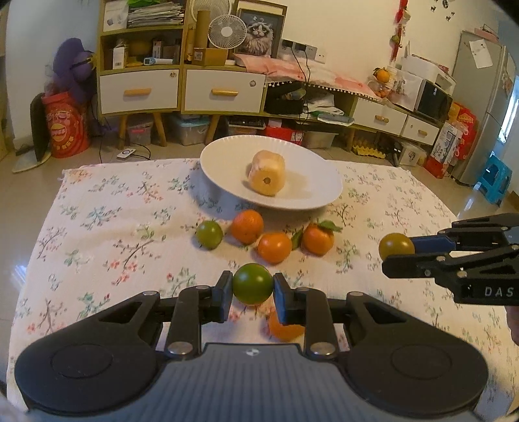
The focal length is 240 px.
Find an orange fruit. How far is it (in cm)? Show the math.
Location: (247, 224)
Edge pixels: (238, 240), (257, 212)
Span in the image = sqrt((257 - 238)^2 + (240 - 212)^2) = 34 px
Real span: about 3.7 cm
Distance from the camera = focal length * real span / span in the image = 240 * 3.7 / 34 = 26.1 cm
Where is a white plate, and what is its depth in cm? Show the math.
Location: (314, 182)
Edge pixels: (202, 152), (340, 193)
Span in the image = sqrt((340 - 202)^2 + (193 - 152)^2) = 144 px
Real span: about 20.8 cm
Distance from the camera = focal length * real span / span in the image = 240 * 20.8 / 144 = 34.7 cm
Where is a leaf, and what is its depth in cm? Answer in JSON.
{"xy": [328, 224], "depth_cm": 27.2}
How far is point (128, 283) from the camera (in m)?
0.207
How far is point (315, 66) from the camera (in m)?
1.106
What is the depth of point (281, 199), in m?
0.324
